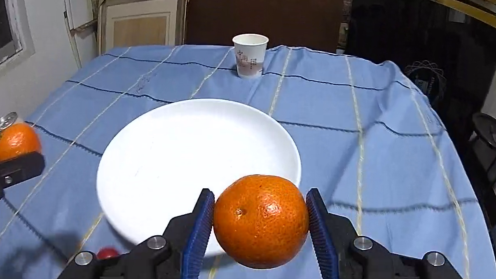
depth from camera, the larger orange @ [260, 213] vs the white plate @ [182, 148]: closer
The side of the image the white plate @ [182, 148] must move toward to reach the larger orange @ [260, 213] is the right.
the larger orange @ [260, 213] is the destination; in depth from the camera, the paper cup goes closer
Along the image's vertical axis, the paper cup is displaced from the white plate @ [182, 148] in this direction: up.
the on-screen vertical direction for getting the paper cup to the larger orange @ [260, 213] is down
